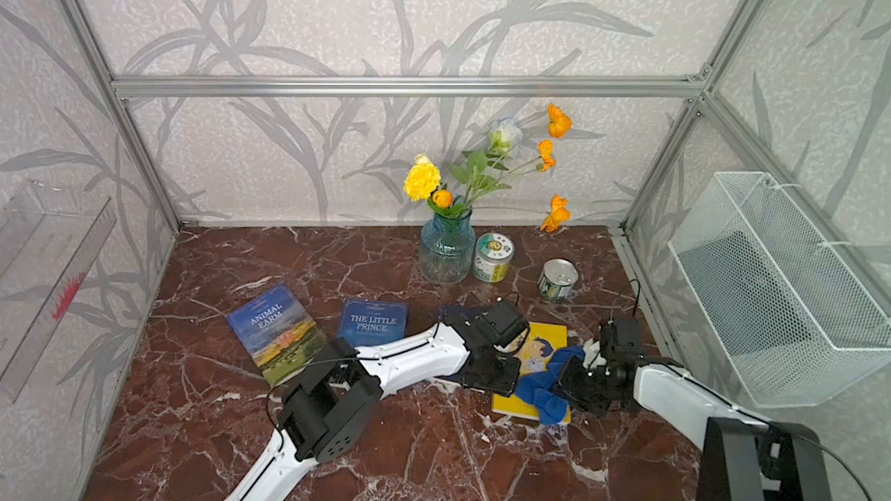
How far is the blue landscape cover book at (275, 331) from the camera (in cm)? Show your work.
Edges: (246, 354), (304, 308)
Physical size ≈ 15.4 cm
Size in pixels = √((304 - 246)² + (354 - 308)²) = 74 px
Focal length ≈ 480 px
Distance from the camera = focal length · physical size / size in pixels = 480 · 15.4 / 74 = 99.9 cm
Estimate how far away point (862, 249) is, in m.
0.68
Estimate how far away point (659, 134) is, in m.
1.08
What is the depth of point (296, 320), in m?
1.03
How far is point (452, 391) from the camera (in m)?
0.94
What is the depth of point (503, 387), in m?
0.82
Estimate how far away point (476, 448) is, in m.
0.87
